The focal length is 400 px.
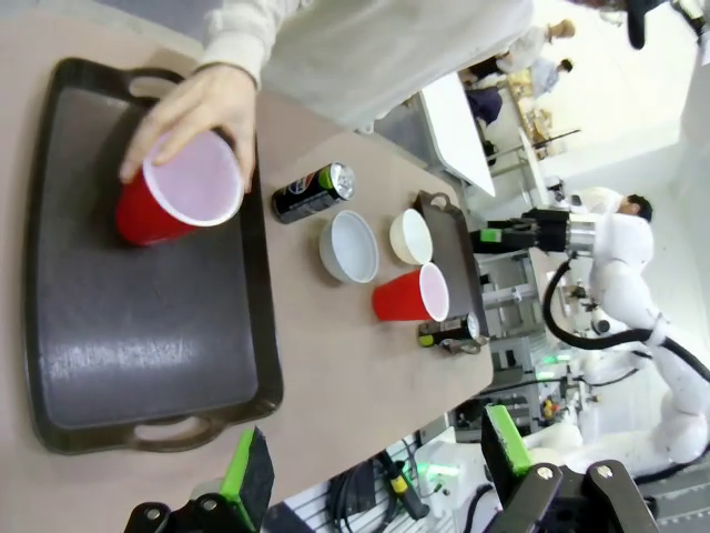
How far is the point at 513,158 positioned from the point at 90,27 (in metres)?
4.142

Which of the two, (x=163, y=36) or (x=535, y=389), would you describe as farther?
(x=535, y=389)

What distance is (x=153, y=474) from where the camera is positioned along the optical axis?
1.051ft

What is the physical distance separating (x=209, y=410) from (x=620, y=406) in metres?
3.893

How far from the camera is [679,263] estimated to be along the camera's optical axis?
3.551 meters

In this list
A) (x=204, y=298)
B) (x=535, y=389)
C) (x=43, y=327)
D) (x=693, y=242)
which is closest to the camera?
(x=43, y=327)

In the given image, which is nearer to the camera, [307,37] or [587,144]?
[307,37]

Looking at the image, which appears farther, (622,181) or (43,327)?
(622,181)

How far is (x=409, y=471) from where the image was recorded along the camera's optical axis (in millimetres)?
906

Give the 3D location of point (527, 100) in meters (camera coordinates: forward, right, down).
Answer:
(3.706, 1.820, -1.811)

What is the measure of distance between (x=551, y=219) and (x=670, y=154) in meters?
3.900

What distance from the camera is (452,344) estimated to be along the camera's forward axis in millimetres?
880

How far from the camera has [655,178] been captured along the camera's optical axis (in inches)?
136.88

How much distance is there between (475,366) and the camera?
1019 mm

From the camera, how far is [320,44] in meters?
0.582

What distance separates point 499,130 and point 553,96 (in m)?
0.730

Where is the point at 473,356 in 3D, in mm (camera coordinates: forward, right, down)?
(1025, 315, 224)

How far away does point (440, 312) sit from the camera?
2.161 ft

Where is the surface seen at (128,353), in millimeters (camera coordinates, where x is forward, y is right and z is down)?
(333, -214, 76)

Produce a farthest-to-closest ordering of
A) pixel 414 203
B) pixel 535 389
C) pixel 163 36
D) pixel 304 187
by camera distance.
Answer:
pixel 535 389 > pixel 163 36 > pixel 414 203 > pixel 304 187

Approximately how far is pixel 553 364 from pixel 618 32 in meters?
3.402

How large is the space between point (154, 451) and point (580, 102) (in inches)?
176.86

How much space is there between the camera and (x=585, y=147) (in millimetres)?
3533
